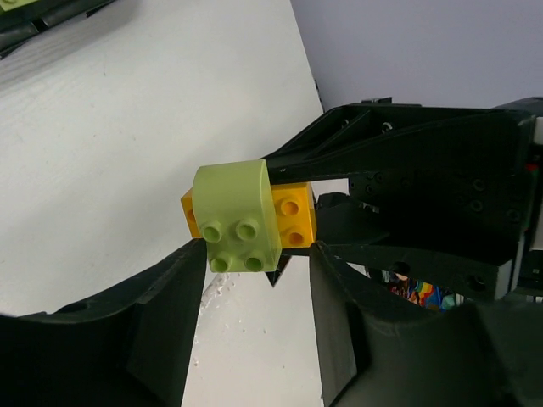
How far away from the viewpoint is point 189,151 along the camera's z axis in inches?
16.54

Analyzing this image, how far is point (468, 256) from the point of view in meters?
0.144

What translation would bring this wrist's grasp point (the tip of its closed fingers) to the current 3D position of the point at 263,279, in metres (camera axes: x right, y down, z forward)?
(-0.003, 0.104, 0.418)

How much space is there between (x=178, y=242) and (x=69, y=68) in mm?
218

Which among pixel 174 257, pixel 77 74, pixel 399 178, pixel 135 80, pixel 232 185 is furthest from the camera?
pixel 135 80

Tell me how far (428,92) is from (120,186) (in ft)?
1.837

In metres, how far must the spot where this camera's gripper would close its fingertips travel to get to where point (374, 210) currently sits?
0.087

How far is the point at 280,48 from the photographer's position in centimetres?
56.0

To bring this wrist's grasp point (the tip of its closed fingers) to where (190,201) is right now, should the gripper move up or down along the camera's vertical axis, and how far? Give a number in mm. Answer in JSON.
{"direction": "up", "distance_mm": 20}

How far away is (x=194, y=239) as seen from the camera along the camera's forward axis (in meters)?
0.140

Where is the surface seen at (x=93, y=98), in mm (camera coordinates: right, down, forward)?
(-170, -107, 321)

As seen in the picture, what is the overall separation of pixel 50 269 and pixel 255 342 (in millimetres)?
361

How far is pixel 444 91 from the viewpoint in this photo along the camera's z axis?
599 millimetres

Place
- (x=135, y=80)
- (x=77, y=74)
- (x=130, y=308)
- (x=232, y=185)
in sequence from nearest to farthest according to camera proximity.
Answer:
(x=130, y=308) < (x=232, y=185) < (x=77, y=74) < (x=135, y=80)

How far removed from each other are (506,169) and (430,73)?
1.832 feet

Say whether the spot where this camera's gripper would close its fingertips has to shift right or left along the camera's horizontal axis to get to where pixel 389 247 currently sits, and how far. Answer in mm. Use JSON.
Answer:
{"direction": "right", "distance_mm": 64}

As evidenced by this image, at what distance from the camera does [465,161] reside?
5.09 inches

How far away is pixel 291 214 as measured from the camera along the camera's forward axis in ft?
0.512

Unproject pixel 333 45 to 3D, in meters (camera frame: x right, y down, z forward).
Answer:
(0.127, -0.315, 0.637)

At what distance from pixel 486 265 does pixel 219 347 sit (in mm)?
428

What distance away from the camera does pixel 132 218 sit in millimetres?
364

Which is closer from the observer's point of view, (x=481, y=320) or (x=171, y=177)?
(x=481, y=320)

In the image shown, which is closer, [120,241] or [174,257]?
[174,257]

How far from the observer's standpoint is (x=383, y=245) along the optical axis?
0.160 meters

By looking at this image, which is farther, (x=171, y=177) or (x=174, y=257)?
(x=171, y=177)

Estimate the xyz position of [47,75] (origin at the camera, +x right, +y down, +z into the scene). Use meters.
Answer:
(-0.194, -0.117, 0.288)

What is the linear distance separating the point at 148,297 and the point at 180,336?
0.098 feet
